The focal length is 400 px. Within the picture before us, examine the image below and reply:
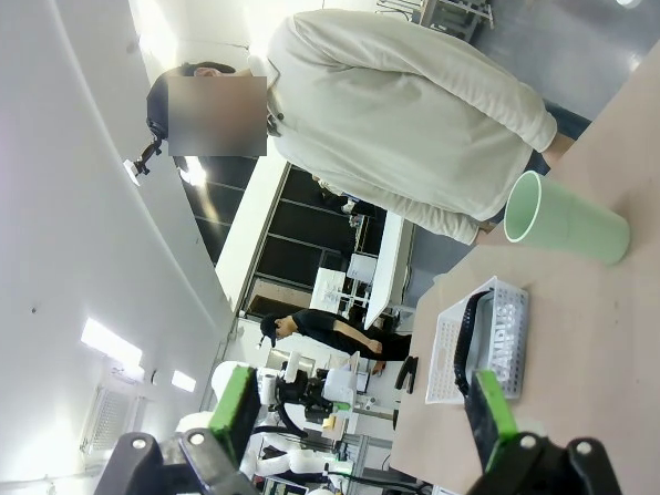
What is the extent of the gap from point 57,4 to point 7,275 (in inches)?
49.44

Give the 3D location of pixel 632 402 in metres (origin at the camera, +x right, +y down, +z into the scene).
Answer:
(0.333, 0.171, 0.328)

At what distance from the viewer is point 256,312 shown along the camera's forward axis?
5824 mm

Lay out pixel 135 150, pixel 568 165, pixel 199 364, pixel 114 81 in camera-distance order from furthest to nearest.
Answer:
1. pixel 199 364
2. pixel 135 150
3. pixel 114 81
4. pixel 568 165

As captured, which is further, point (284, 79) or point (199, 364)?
point (199, 364)

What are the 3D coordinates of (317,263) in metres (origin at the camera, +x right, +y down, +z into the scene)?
(-0.189, 0.228, 5.919)

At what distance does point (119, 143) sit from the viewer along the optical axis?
2.161 meters

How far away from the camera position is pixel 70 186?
71.02 inches

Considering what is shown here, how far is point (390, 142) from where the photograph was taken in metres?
0.811

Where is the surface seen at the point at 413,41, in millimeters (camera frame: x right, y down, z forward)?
(155, -388, 677)

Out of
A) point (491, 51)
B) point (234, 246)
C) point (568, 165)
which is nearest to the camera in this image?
point (568, 165)

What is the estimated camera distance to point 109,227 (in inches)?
88.82

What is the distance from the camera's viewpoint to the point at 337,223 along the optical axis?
5.937 m

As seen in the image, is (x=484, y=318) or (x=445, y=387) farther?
(x=445, y=387)

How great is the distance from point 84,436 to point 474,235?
8.899ft

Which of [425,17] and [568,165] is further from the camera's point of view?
[425,17]

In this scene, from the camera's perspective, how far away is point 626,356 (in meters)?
0.365

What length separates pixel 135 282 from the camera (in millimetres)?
2744

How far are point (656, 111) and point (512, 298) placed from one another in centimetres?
39.1

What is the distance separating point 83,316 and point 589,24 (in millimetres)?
3409

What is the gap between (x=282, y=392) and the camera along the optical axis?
0.917 meters

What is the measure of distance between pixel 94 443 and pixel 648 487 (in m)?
3.087

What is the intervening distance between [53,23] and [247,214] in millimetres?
4309
